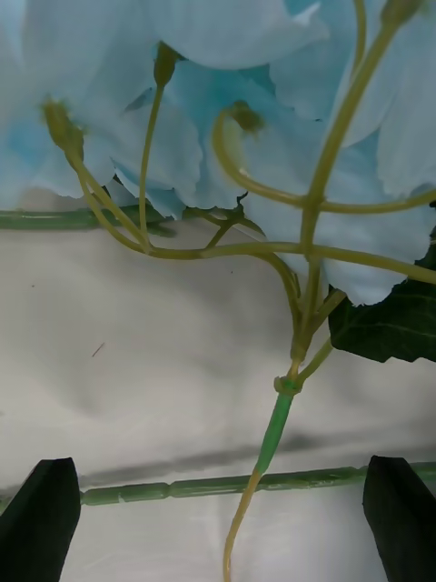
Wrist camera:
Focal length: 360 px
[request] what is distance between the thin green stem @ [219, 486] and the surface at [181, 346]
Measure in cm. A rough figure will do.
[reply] 6 cm
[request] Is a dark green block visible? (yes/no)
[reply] no
